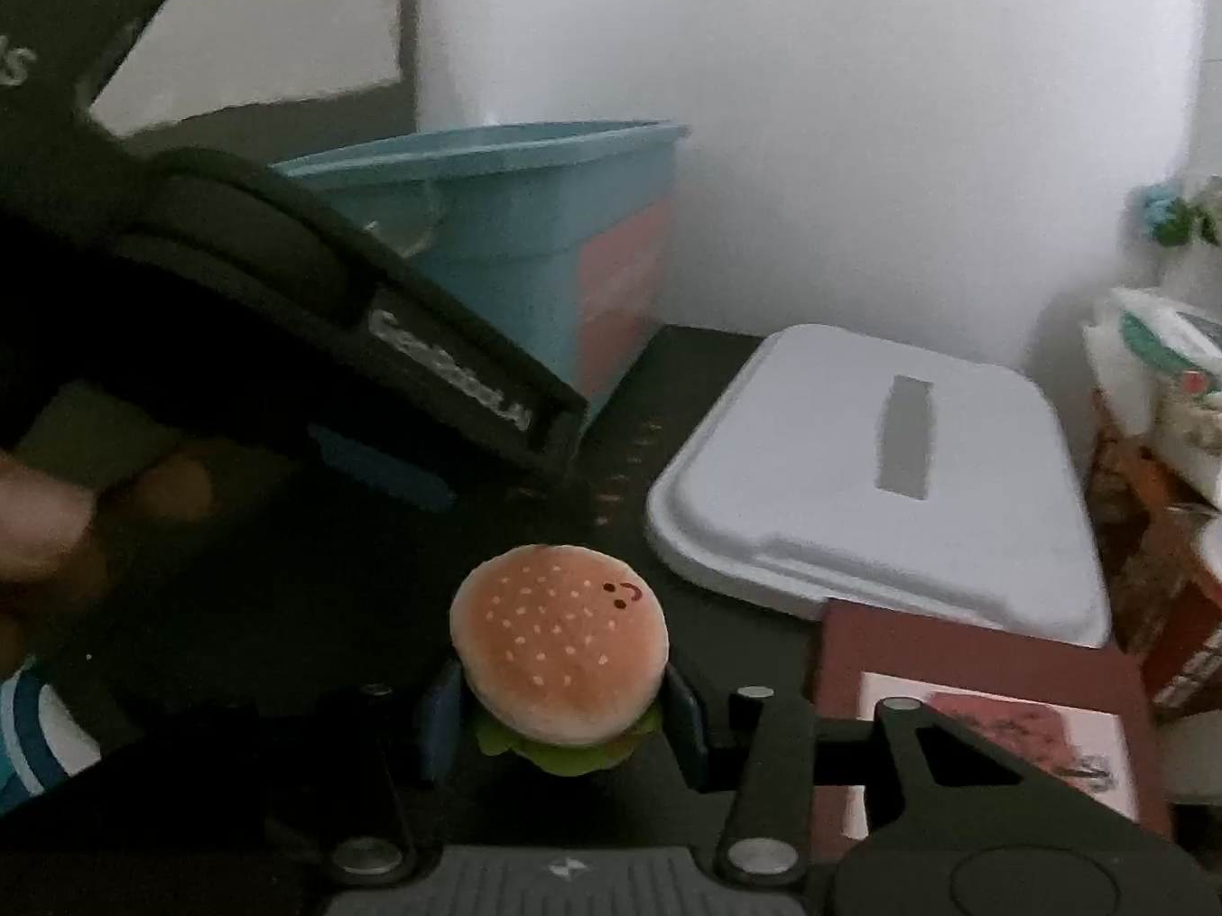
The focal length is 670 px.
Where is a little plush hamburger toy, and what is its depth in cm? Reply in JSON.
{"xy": [559, 633], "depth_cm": 11.9}
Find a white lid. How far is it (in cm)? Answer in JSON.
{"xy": [855, 467], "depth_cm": 28.0}
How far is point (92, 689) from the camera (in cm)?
20.6
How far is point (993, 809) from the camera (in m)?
0.06
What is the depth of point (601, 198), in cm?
26.7
